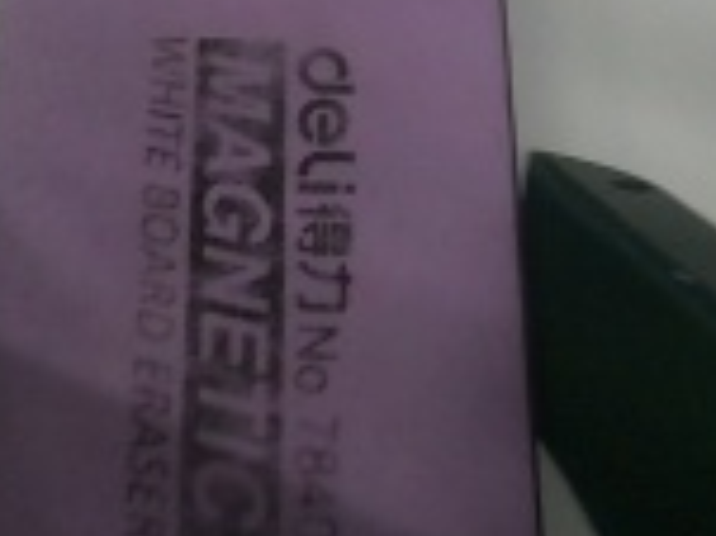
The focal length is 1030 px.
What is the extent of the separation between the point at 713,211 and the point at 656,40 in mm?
22

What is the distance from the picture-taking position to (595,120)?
13.3 cm

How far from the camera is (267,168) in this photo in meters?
0.084

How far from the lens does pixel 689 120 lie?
0.443 feet

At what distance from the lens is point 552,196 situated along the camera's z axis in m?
0.089

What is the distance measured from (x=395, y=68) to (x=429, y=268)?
17mm

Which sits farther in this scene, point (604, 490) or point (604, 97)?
point (604, 97)

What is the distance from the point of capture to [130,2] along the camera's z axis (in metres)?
0.085

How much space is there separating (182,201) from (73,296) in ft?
0.038

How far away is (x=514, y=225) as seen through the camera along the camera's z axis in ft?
0.284

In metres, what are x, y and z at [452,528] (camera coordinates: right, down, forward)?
(0.006, 0.019, 0.082)

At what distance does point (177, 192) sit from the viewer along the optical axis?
0.083 m

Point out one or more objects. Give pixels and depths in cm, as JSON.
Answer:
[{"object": "purple eraser", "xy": [244, 244], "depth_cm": 8.3}]

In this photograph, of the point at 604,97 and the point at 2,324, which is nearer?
the point at 2,324

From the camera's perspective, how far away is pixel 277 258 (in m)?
0.083

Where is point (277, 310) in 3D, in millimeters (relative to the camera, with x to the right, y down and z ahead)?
(-7, 3, 82)

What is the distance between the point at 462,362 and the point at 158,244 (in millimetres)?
25
